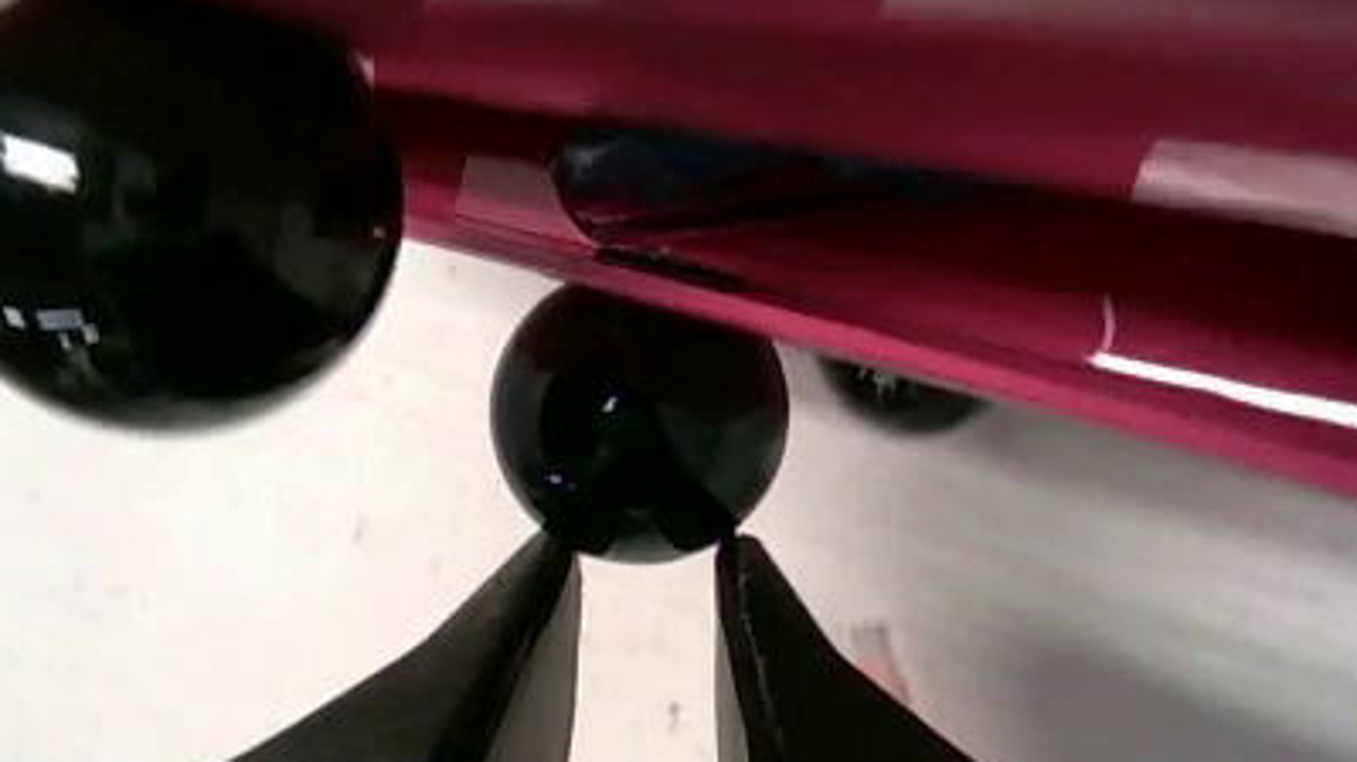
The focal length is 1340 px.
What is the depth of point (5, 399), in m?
0.38
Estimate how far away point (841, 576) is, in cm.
23.0
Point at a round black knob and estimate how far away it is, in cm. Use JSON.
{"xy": [151, 178], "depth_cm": 7.7}
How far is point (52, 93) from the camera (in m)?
0.08
